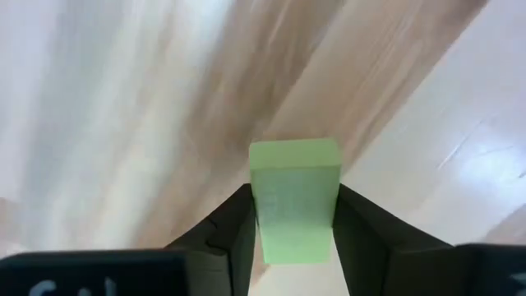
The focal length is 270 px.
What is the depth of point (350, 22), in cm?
9.8
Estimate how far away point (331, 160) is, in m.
0.09
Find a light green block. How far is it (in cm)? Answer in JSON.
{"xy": [294, 165], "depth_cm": 8.5}
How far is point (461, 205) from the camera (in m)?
0.13
